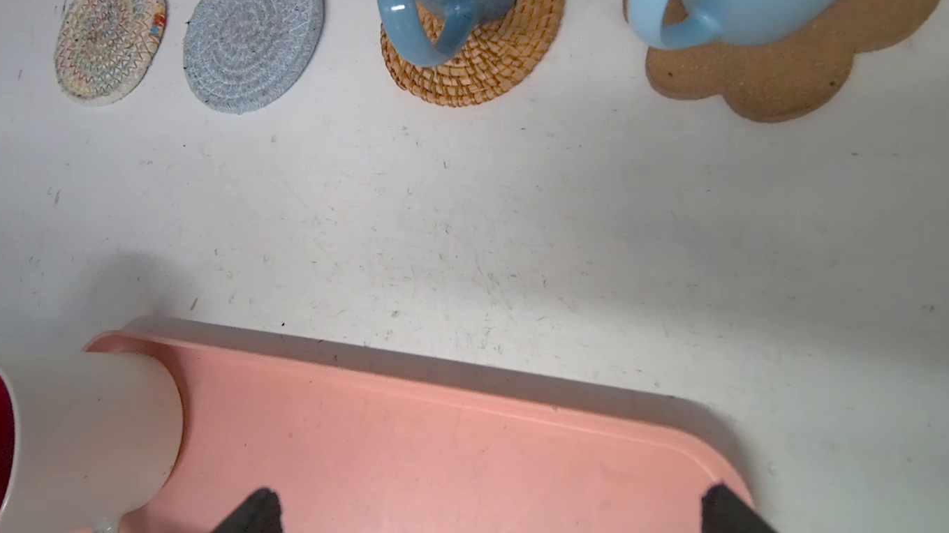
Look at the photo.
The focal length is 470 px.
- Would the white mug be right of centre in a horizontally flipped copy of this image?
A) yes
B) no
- A
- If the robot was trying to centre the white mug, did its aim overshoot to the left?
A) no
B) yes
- A
